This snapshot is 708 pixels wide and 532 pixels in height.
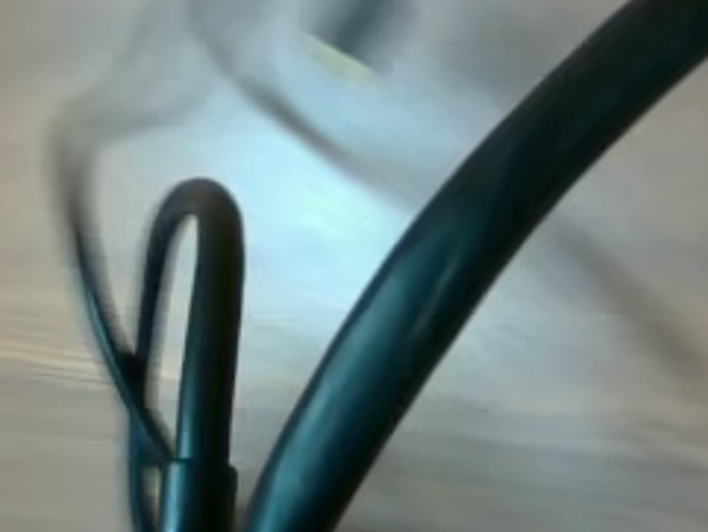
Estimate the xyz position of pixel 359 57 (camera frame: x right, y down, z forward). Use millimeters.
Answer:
(1, -64, 297)

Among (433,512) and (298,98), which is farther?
(298,98)

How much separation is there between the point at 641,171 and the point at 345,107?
90mm

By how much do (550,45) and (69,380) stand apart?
210mm

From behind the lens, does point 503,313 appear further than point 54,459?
No

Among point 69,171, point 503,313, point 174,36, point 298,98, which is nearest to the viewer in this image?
point 503,313

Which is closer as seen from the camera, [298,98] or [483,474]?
[483,474]

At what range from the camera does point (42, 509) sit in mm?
359

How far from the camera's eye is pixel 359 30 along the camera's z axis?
0.298 meters

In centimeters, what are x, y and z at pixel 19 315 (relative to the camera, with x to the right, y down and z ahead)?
(-13.6, 2.0, 37.0)

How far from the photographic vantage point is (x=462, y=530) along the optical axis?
10.71 inches

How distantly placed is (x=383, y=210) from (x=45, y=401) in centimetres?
16.3

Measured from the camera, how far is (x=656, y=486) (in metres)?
0.248

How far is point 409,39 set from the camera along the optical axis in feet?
0.947

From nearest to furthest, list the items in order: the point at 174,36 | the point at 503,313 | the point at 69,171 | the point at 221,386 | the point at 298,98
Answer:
the point at 221,386
the point at 503,313
the point at 298,98
the point at 174,36
the point at 69,171

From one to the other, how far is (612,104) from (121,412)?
0.296 meters

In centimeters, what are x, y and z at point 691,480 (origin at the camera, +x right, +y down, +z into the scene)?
(8.0, 5.2, 24.4)

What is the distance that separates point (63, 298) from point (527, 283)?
18.2 centimetres

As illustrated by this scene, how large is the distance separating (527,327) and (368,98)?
84mm

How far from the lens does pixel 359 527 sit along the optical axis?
0.946ft

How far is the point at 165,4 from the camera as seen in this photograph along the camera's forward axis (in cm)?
33.8

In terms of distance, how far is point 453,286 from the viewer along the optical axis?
0.217 feet

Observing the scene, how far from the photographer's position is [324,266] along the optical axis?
0.299 m
